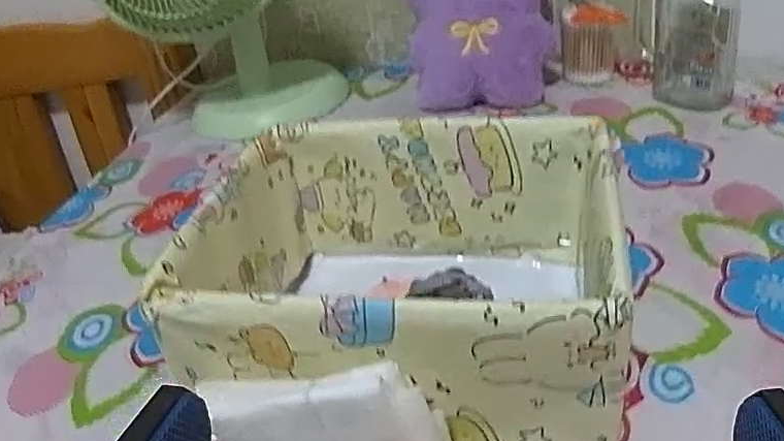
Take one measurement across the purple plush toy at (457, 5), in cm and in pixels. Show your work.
Real size ≈ 12.7 cm
Opposite edges: (411, 8), (541, 2)
Size in pixels = sqrt((541 - 411)^2 + (8 - 2)^2) = 130 px
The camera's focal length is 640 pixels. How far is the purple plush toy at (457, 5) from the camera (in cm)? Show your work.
Depth = focal length * real size / size in pixels = 640 * 12.7 / 130 = 62.5 cm
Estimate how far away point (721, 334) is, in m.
0.326
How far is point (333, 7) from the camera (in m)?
0.710
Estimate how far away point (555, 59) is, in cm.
66.7
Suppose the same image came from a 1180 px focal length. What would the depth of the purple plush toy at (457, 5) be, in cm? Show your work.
Depth = focal length * real size / size in pixels = 1180 * 12.7 / 130 = 115.3 cm
